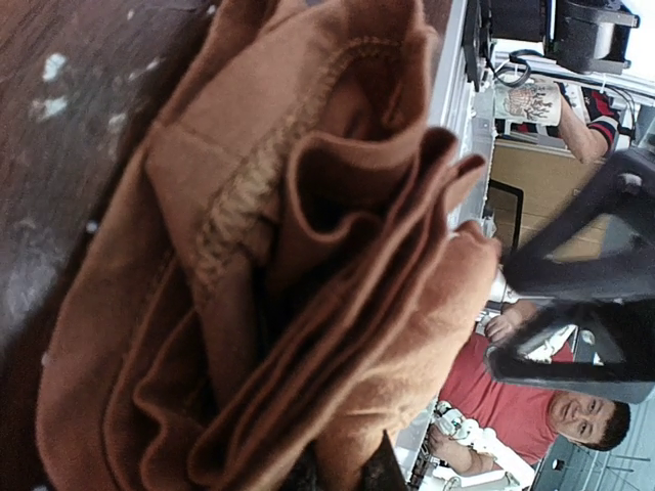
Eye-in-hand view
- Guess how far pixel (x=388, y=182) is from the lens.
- About 2.1 inches
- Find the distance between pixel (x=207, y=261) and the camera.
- About 1.7 inches
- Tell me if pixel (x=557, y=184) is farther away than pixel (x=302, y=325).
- Yes
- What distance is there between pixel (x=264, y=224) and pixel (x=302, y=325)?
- About 0.7 inches
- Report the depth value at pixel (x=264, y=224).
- About 1.8 inches
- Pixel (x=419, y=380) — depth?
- About 3.0 inches
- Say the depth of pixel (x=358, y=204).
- About 2.2 inches
